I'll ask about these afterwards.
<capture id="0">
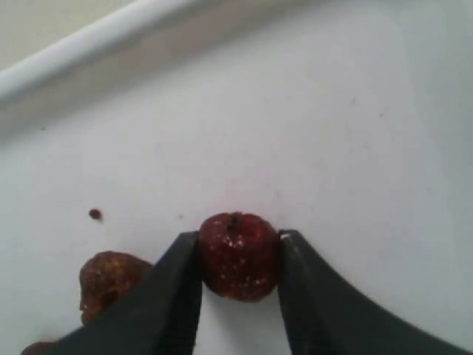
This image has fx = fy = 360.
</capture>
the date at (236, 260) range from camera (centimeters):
10.4
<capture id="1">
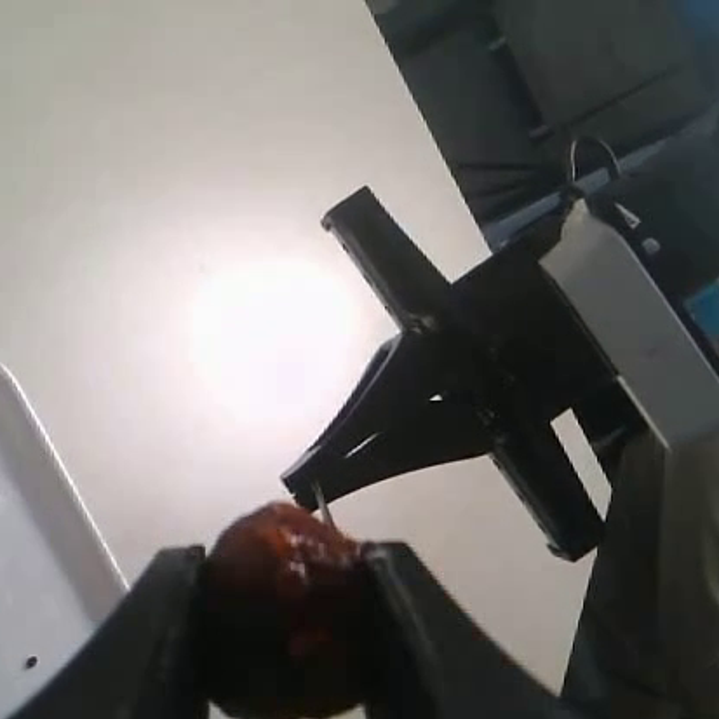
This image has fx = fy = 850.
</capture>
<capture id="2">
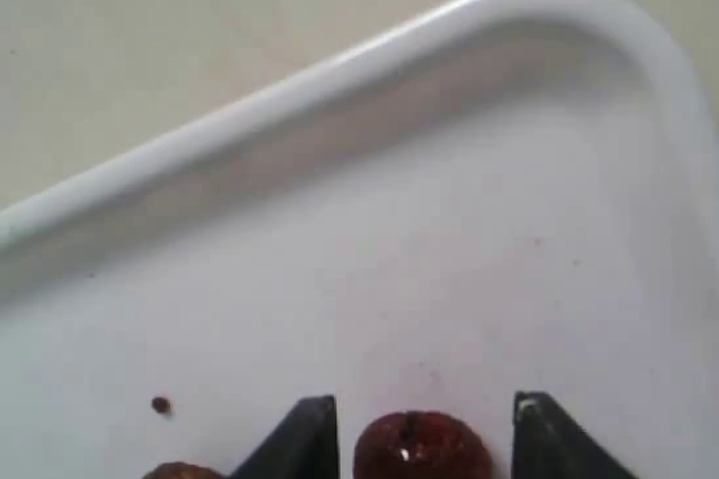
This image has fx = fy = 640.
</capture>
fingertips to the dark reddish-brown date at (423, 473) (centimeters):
left by 0.0, down by 1.0 and forward by 0.3
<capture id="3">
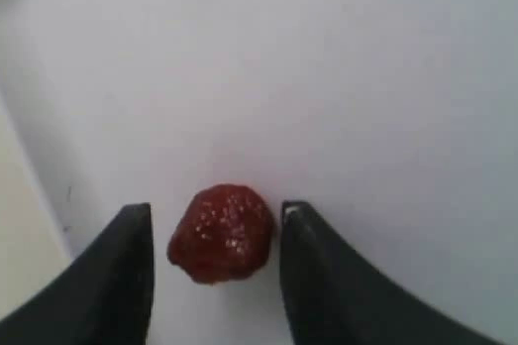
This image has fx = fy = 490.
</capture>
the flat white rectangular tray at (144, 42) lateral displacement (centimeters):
left by 2.0
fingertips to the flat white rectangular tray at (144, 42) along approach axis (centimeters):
2.7
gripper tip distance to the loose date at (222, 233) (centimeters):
0.3
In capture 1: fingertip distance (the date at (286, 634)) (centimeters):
1.3
